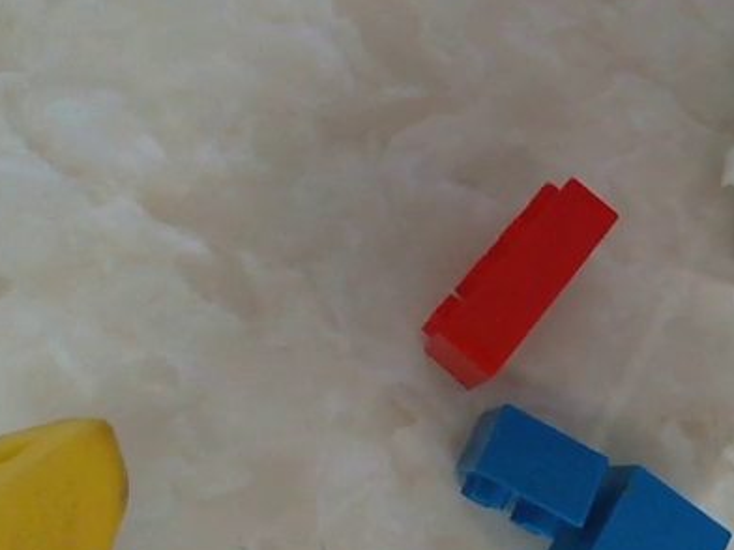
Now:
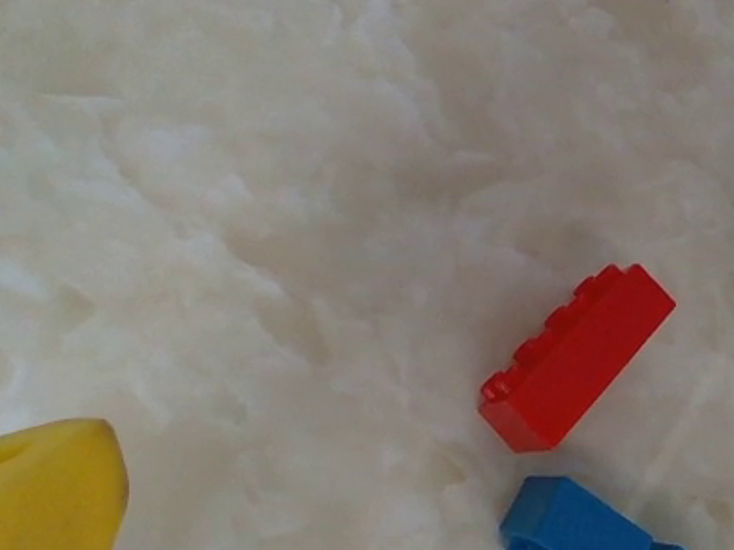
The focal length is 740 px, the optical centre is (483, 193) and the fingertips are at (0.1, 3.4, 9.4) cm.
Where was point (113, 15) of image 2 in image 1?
out of view
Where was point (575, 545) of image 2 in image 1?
[525, 474]
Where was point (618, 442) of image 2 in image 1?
[579, 369]
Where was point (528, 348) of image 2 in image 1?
[470, 280]
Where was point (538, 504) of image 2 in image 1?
[483, 436]
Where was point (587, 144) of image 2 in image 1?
[523, 67]
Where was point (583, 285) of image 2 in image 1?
[524, 210]
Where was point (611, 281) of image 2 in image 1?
[546, 200]
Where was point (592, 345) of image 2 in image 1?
[528, 266]
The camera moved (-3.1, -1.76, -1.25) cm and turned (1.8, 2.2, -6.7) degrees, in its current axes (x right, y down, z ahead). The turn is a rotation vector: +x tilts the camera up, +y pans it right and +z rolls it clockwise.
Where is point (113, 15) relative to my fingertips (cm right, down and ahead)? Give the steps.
In image 1: out of view, so can't triangulate
Depth by eye ≈ 24.8 cm
Right of the camera ≈ -12.6 cm
Down from the camera ≈ -6.0 cm
Offset = (right, down, depth) - fingertips = (-12.6, -6.0, 24.8) - (0.1, 3.4, 9.4) = (-12.7, -9.4, 15.4) cm
Is that point where the fingertips would close? no
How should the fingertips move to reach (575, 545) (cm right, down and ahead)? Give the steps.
In image 1: (525, 474)
Lens distortion: small
Without the rotation = (525, 474) rotated by (-1.8, -2.2, 6.7) degrees = (462, 502)
Shift in x = 462 - 575 = -113 px
Pixels from centre = 462 - 483 = -21 px
Depth = (focal length * move right - pixels from centre * move ahead) / shift = (740 * (-3.1) - (-21) * (-1.25)) / (-113) = (-2294 - 26.25) / (-113) = -2320.25 / (-113) = 20.5 cm
Right of the camera ≈ 2.6 cm
Down from the camera ≈ 9.9 cm
Offset = (right, down, depth) - fingertips = (2.6, 9.9, 20.5) - (0.1, 3.4, 9.4) = (2.5, 6.5, 11.1) cm
Is that point where the fingertips would close? no
